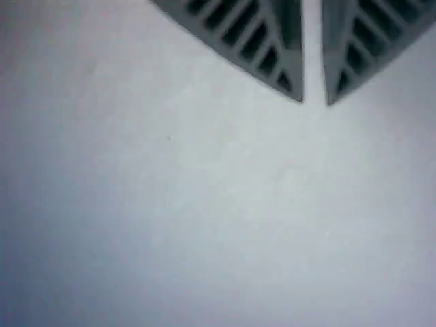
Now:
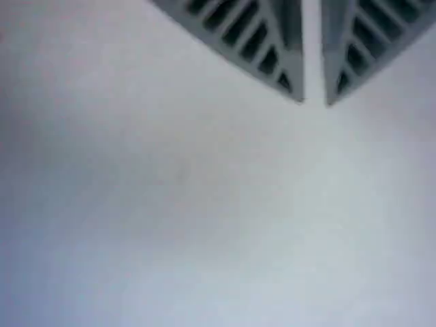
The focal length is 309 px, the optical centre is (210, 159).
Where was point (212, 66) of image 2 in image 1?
[155, 65]
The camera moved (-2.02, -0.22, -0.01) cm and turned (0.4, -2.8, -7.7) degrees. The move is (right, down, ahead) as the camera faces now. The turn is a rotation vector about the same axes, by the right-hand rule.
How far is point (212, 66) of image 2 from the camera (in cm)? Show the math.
Same point in image 1: (155, 65)
Lens distortion: small
With the camera's turn undone = (155, 65) rotated by (-0.4, 2.8, 7.7) degrees = (183, 62)
Disparity in x = 183 - 212 = -29 px
Pixels from centre = 183 - 210 = -27 px
Depth = (focal length · move right - pixels from centre · move ahead) / disparity = (309 · (-2.02) - (-27) · (-0.01)) / (-29) = (-624.18 - 0.27) / (-29) = -624.45 / (-29) = 21.5 cm
